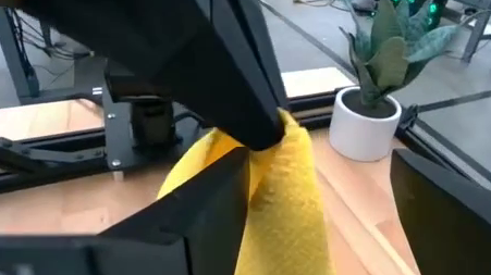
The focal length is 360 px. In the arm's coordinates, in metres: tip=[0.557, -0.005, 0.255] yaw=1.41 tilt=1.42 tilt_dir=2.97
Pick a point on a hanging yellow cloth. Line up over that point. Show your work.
Hanging yellow cloth: pixel (279, 205)
Spot straight below the gripper: (316, 167)
Offset right in the picture ≈ -0.011 m
Offset up in the picture ≈ -0.013 m
Picture right, in the arm's axes = (cos(yaw), sin(yaw)) = (cos(1.41), sin(1.41)) = (0.160, 0.987)
Picture up, in the arm's axes = (-sin(yaw), cos(yaw)) = (-0.987, 0.160)
Move = offset right × picture right + offset up × picture up = -0.011 × (0.160, 0.987) + (-0.013) × (-0.987, 0.160) = (0.011, -0.013) m
Target = tip + move = (0.557, -0.005) + (0.011, -0.013) = (0.568, -0.018) m
Distance to move = √(0.011² + (-0.013)²) = 0.017 m
Lined up before the move (within 0.02 m)? 0.017 < 0.02, so yes
